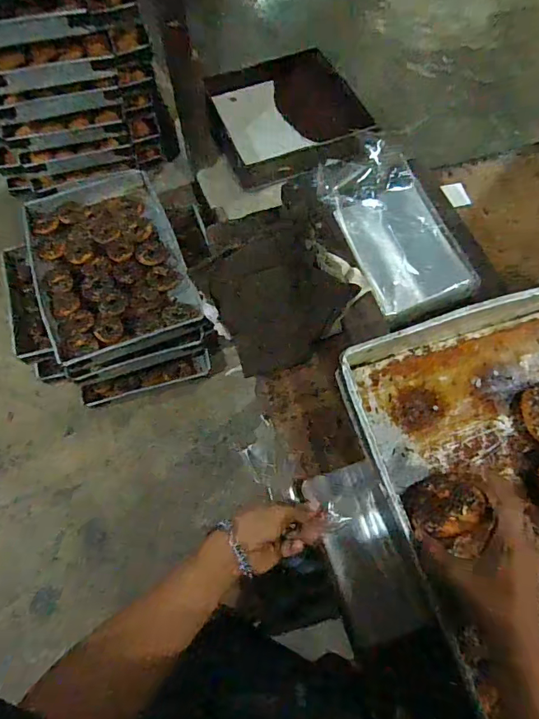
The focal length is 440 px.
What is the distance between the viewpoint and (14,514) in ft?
4.206

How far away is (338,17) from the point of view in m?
2.256

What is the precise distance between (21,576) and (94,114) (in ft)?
4.872

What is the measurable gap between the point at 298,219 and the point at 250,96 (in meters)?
1.413

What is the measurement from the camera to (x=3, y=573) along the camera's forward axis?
1.236m

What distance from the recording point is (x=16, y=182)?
5.443 feet

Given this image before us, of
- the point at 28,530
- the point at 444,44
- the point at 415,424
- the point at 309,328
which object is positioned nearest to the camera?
the point at 415,424

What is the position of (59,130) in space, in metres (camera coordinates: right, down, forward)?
(-0.712, -0.774, 1.499)

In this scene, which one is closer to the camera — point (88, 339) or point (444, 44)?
point (88, 339)

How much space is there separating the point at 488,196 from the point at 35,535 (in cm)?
141.1

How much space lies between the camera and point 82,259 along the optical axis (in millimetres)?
1335

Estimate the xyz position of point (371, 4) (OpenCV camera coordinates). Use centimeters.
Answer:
(47.0, -164.1, 204.4)

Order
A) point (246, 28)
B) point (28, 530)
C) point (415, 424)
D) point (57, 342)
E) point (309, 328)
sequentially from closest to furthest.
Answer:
1. point (415, 424)
2. point (309, 328)
3. point (57, 342)
4. point (28, 530)
5. point (246, 28)

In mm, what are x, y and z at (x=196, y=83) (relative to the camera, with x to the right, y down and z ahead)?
(-261, -989, 1588)

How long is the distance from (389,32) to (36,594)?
2570 millimetres

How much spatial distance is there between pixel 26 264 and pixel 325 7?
79.90 inches

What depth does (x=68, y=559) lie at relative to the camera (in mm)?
1290

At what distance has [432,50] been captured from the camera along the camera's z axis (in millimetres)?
1971

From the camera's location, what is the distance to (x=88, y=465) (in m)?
1.385

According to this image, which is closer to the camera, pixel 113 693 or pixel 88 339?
pixel 113 693

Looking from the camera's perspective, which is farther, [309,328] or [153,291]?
[153,291]

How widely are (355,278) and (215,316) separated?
20.5 cm

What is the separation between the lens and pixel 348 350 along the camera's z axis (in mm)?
531
